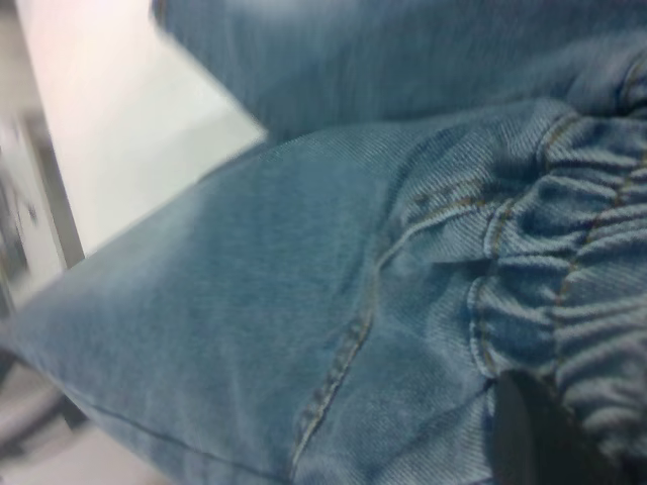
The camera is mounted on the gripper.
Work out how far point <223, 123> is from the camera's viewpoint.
Approximately 48.3 cm.
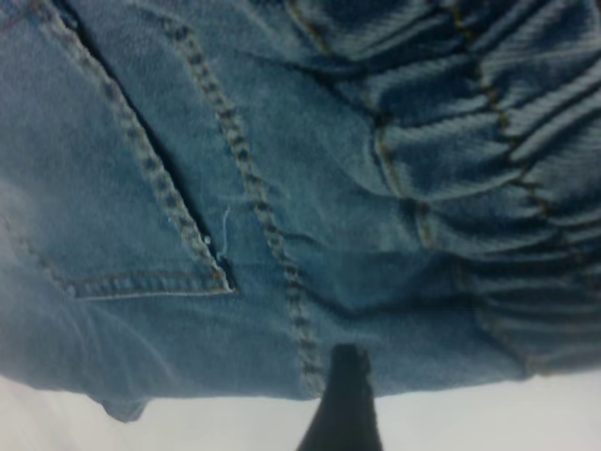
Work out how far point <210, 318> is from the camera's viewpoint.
Approximately 22.3 cm.
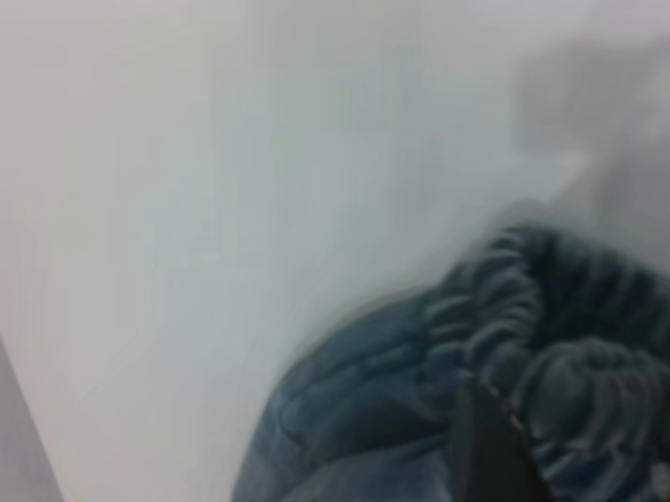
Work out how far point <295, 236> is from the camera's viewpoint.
Approximately 20.6 cm.
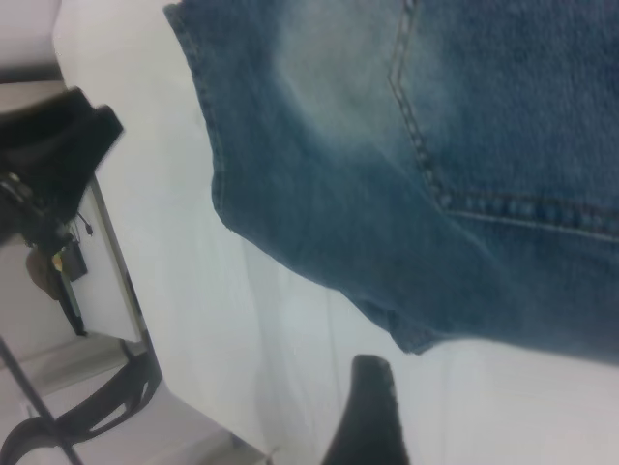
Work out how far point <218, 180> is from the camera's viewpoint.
Approximately 46.9 cm.
